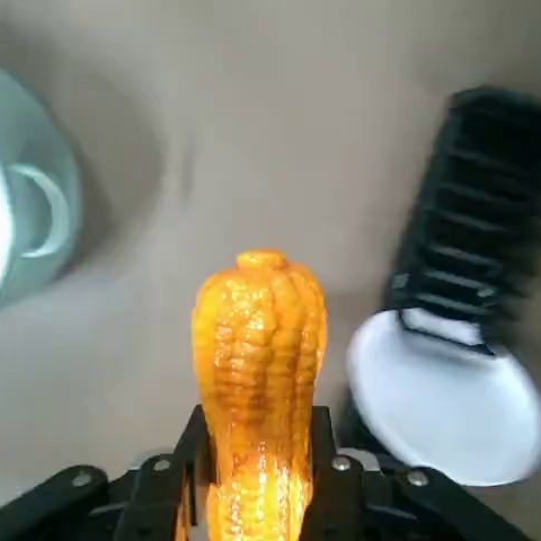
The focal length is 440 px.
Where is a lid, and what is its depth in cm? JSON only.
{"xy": [455, 410], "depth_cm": 41.1}
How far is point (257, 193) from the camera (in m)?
0.449
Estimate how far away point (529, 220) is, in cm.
42.6
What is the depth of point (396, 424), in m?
0.380
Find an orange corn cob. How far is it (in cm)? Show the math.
Position in the image: (259, 315)
Edge pixels: (202, 395), (312, 395)
Size in the image = 312 - 202 = 110 px
Physical size ≈ 3.5 cm
Distance = focal length * physical size / size in the image = 440 * 3.5 / 110 = 14.0 cm
